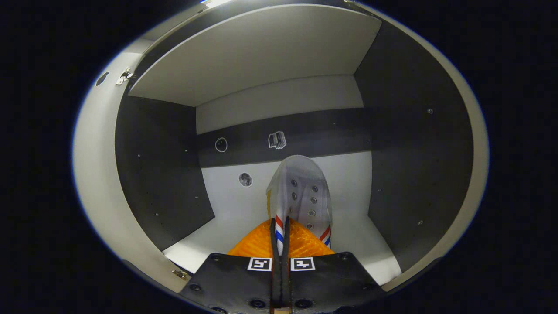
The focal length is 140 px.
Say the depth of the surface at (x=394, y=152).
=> 18.0 cm
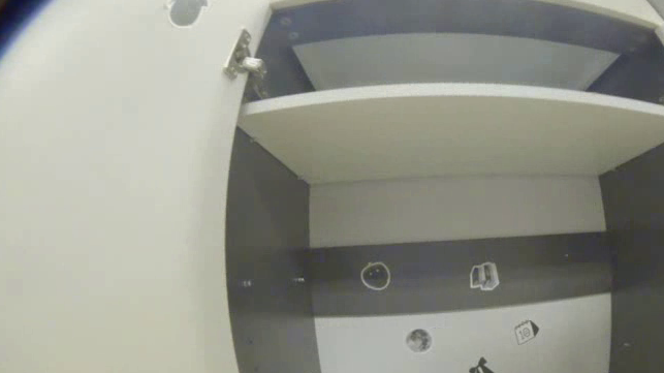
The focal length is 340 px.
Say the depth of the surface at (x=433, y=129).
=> 36.8 cm
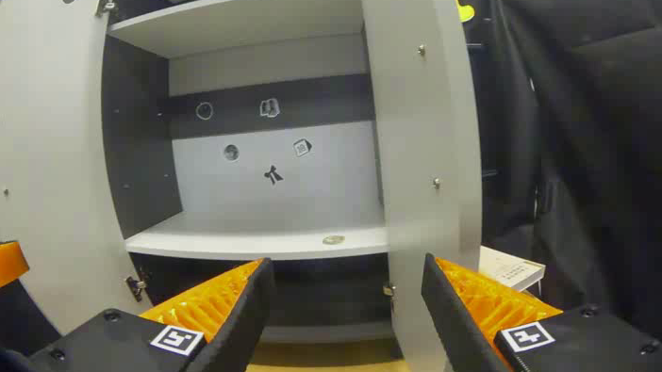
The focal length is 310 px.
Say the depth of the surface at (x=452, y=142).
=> 15.4 cm
